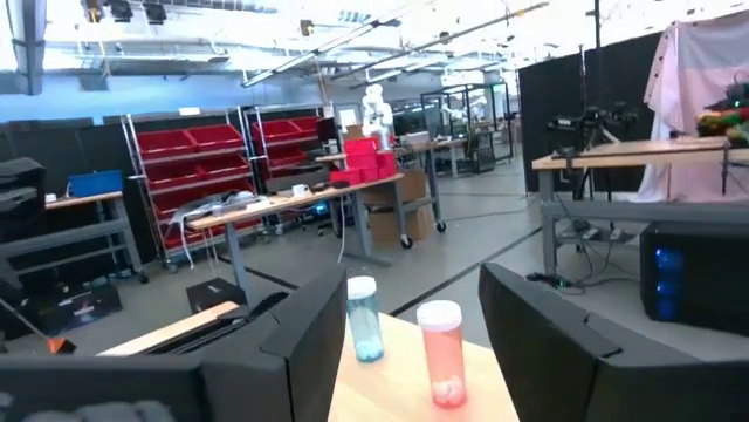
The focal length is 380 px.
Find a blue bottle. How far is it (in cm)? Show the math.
Pixel: (363, 286)
Edges: (358, 276), (368, 361)
Span in pixels = √((368 - 358)² + (361 - 276)²) = 86 px
Physical span ≈ 6.7 cm
Depth = focal length × physical span / span in pixels = 380 × 6.7 / 86 = 29.6 cm
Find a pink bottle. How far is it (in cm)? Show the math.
Pixel: (438, 314)
Edges: (427, 357), (461, 350)
Span in pixels = √((461 - 427)² + (357 - 350)²) = 35 px
Physical span ≈ 2.1 cm
Depth = focal length × physical span / span in pixels = 380 × 2.1 / 35 = 22.8 cm
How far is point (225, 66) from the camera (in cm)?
507.7
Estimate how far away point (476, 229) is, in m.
3.946
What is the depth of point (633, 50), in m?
3.214
